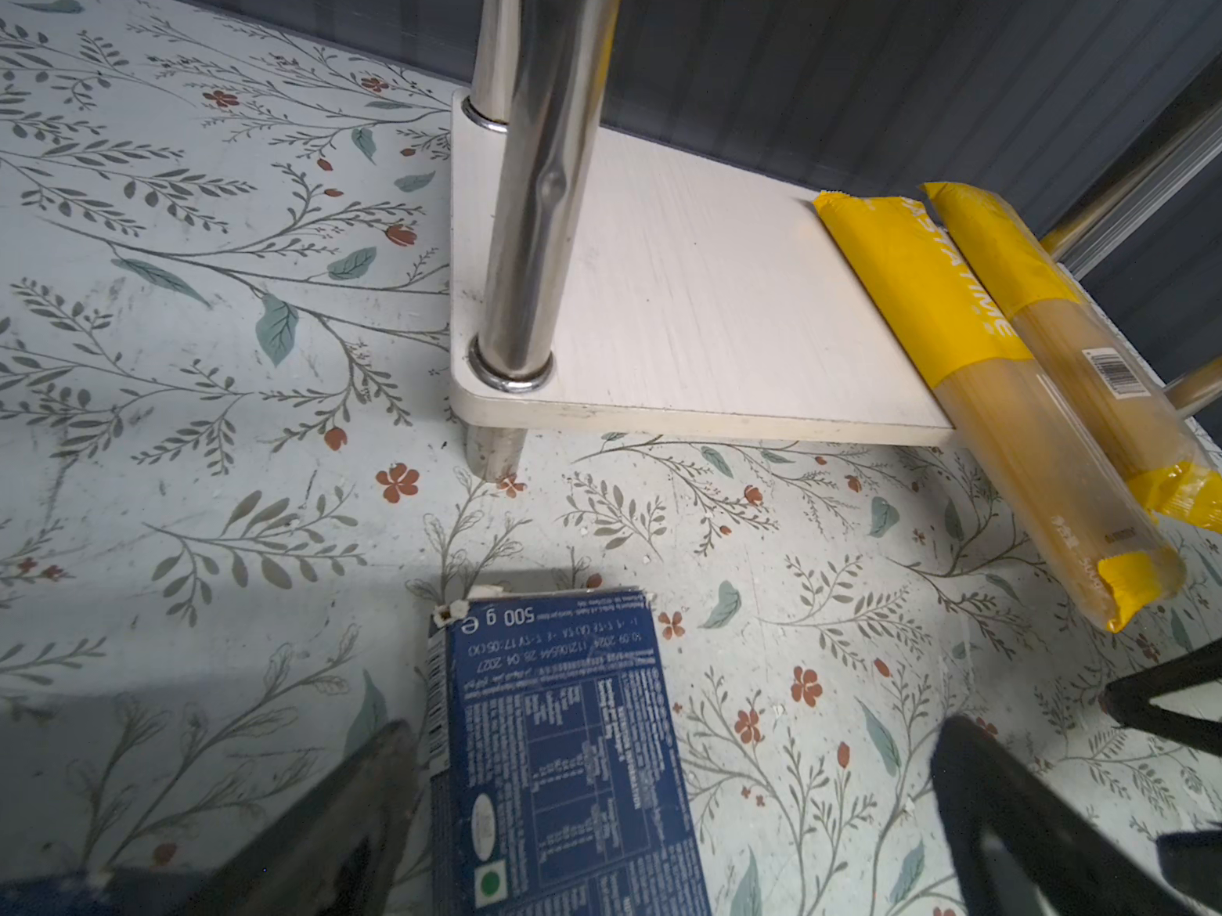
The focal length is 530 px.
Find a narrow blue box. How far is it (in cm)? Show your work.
Position in the image: (567, 784)
Edges: (450, 759), (677, 752)
Size in pixels = sqrt((677 - 450)^2 + (759 - 752)^2) = 227 px
Physical size ≈ 7.0 cm
Distance = focal length * physical size / size in pixels = 530 * 7.0 / 227 = 16.3 cm
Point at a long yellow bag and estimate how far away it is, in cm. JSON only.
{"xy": [1110, 558], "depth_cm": 22.5}
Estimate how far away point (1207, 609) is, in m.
0.403
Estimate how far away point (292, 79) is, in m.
0.329
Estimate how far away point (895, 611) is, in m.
0.284
